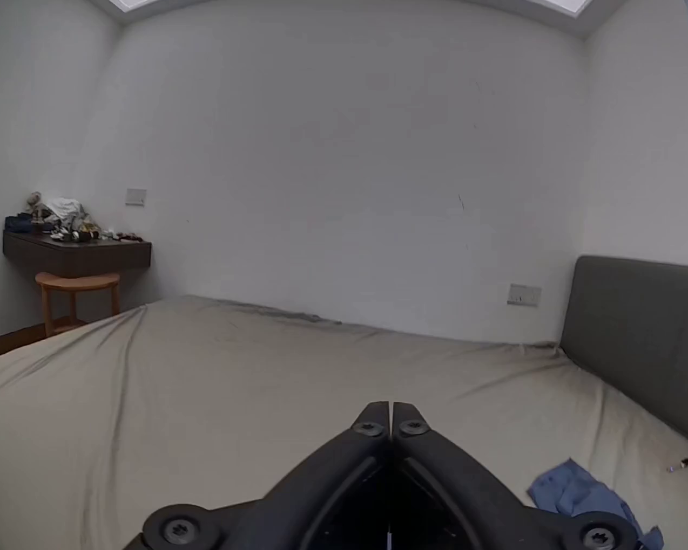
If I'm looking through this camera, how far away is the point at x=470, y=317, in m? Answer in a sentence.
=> That's 1.37 metres.
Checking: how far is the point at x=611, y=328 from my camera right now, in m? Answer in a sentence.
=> I'd estimate 0.88 metres.
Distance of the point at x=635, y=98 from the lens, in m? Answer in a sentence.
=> I'd estimate 0.77 metres.
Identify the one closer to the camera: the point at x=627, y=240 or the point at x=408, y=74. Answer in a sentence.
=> It's the point at x=627, y=240.
